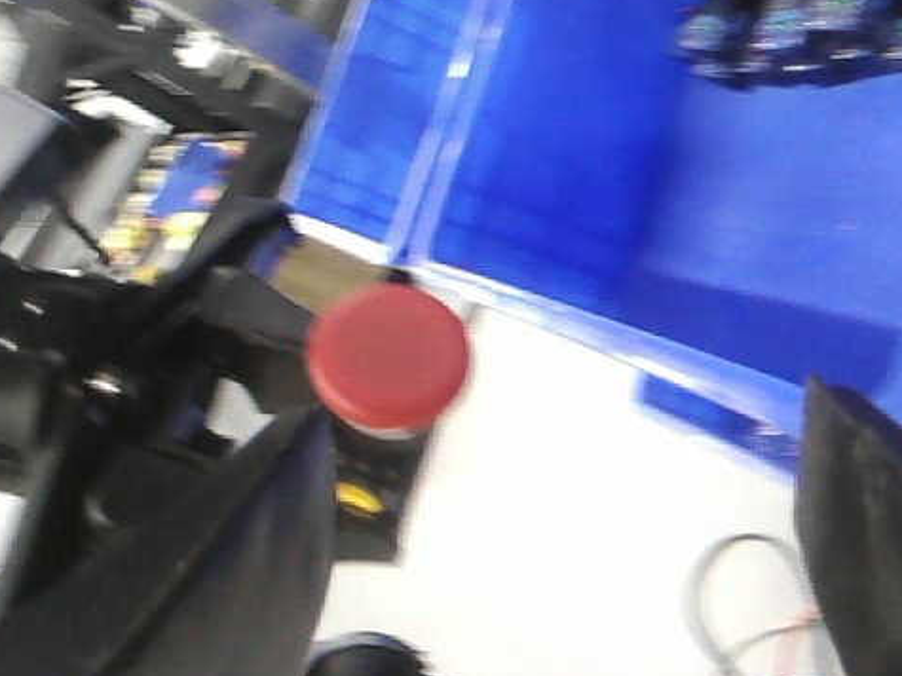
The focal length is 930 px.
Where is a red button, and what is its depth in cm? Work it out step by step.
Position in the image: (390, 346)
Opposite edges: (306, 356), (468, 356)
Size in the image = 468 − 306 = 162 px
True size ≈ 3.7 cm
Distance from the camera = focal length × true size ÷ size in the image = 930 × 3.7 ÷ 162 = 21.2 cm
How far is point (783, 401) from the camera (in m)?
0.293
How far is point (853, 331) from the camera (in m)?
0.496
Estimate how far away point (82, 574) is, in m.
0.078
